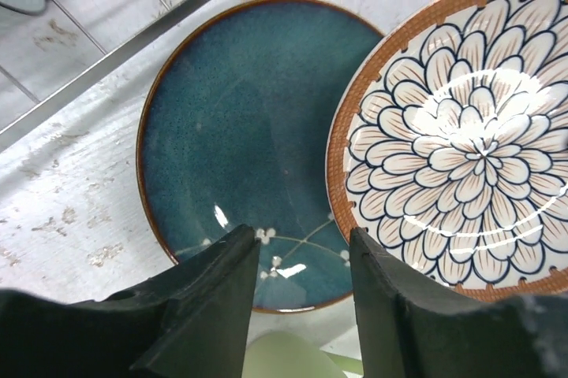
Q: Is the gripper aligned with the teal plate at (255, 75) to within 2 cm?
1: Yes
2: No
A: 2
Q: Should the top plate at (457, 176) be moved right or left so that it lands in the horizontal middle of the photo?
1: left
2: right
A: 1
Q: Vertical direction only, in the image: which way is the top plate at (457, 176) from the teal plate at (255, 75), up or down?
1: down
2: up
A: 1
Q: After a forward step of 20 cm, would the gripper's fingertips sit short of the top plate at (457, 176)?
1: Yes
2: No
A: 2
